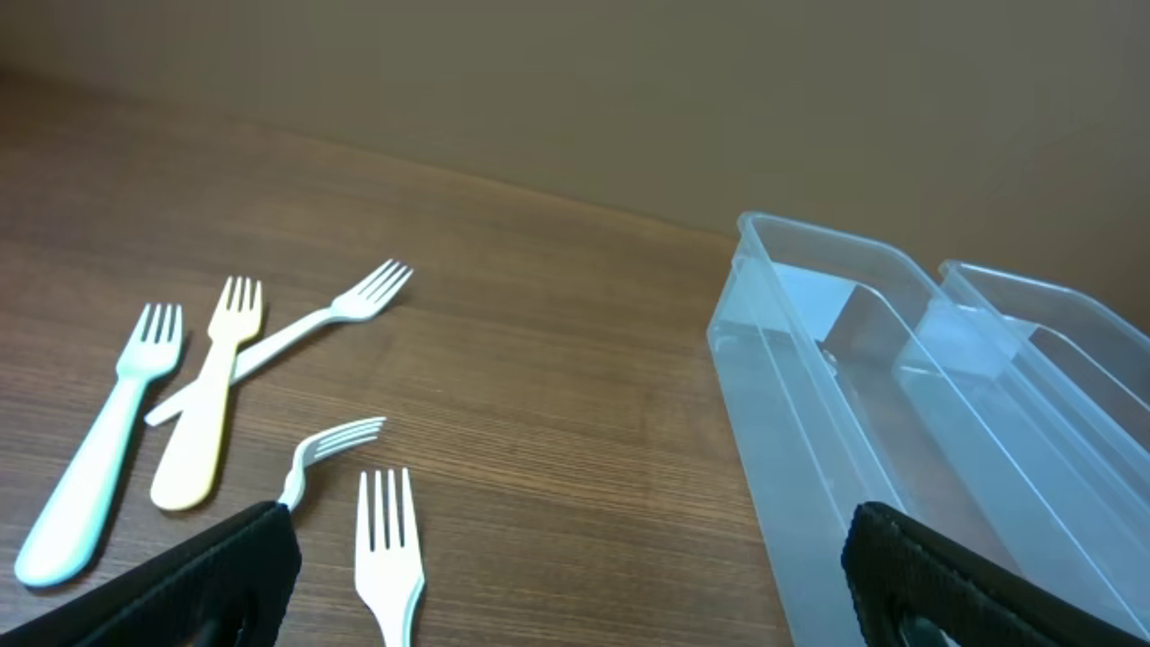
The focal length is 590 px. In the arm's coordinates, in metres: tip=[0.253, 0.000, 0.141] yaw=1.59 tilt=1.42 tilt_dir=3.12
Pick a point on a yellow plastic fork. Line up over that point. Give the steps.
Yellow plastic fork: at (185, 475)
Spot straight below the gripper: below the image
Offset right in the image ≈ -0.135 m
Offset up in the image ≈ 0.108 m
Image right, in the arm's axes = (cos(yaw), sin(yaw)) = (cos(1.59), sin(1.59)) = (-0.019, 1.000)
Image up, in the arm's axes = (-sin(yaw), cos(yaw)) = (-1.000, -0.019)
Move = offset right * image right + offset up * image up = -0.135 * (-0.019, 1.000) + 0.108 * (-1.000, -0.019) = (-0.105, -0.137) m
Target = tip + move = (0.253, 0.000) + (-0.105, -0.137) = (0.148, -0.137) m
Distance to move = sqrt((-0.105)^2 + (-0.137)^2) = 0.173 m
Lined up already (within 0.02 m)? 0.173 >= 0.02, so no
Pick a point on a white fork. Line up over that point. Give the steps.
White fork: at (61, 540)
Spot straight below the gripper: below the image
Offset right in the image ≈ -0.160 m
Offset up in the image ≈ 0.071 m
Image right, in the arm's axes = (cos(yaw), sin(yaw)) = (cos(1.59), sin(1.59)) = (-0.019, 1.000)
Image up, in the arm's axes = (-sin(yaw), cos(yaw)) = (-1.000, -0.019)
Move = offset right * image right + offset up * image up = -0.160 * (-0.019, 1.000) + 0.071 * (-1.000, -0.019) = (-0.068, -0.161) m
Target = tip + move = (0.253, 0.000) + (-0.068, -0.161) = (0.185, -0.161) m
Distance to move = sqrt((-0.068)^2 + (-0.161)^2) = 0.175 m
Lined up already (within 0.02 m)? 0.175 >= 0.02, so no
